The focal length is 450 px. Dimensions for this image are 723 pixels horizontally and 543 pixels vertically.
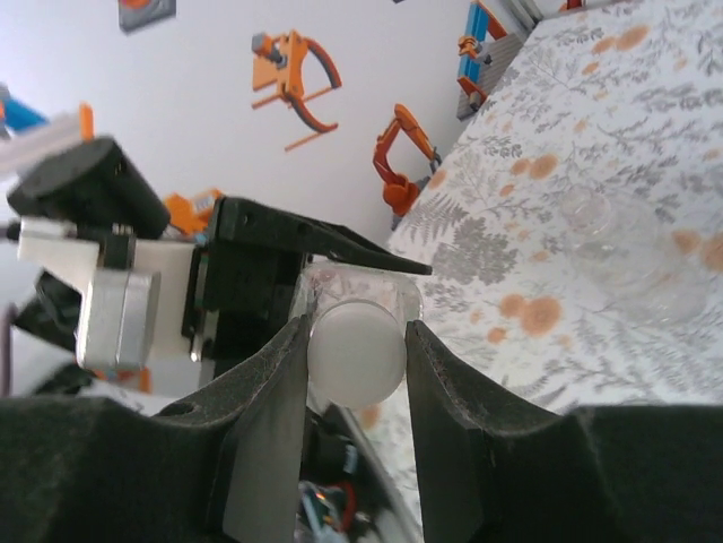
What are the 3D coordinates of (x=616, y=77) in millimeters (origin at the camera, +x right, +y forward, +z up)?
(324, 565, 247)

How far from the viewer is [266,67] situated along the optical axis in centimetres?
69.5

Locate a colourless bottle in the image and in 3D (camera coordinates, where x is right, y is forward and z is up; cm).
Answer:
(616, 243), at (17.9, 31.2, 1.8)

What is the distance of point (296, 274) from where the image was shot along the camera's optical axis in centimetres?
27.9

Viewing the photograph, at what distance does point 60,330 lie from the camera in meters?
0.30

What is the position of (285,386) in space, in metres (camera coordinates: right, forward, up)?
(-0.017, 0.098, -0.026)

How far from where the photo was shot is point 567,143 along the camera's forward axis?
0.57 m

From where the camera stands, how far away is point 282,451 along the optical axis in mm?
96

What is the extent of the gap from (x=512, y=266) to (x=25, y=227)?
484 mm

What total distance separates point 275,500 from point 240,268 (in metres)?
0.17

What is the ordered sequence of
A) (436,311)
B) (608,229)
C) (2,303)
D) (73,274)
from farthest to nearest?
(2,303) → (436,311) → (608,229) → (73,274)

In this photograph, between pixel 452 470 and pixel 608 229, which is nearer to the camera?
pixel 452 470

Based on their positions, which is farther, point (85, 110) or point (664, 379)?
point (85, 110)

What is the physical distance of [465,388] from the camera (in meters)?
0.09

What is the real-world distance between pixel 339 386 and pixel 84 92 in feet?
2.22

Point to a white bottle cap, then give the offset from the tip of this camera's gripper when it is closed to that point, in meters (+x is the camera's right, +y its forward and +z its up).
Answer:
(356, 353), offset (-0.001, -0.009, -0.007)

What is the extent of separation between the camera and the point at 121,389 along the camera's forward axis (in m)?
0.51

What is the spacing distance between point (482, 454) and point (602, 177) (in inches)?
21.05

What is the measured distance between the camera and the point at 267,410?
0.08 meters
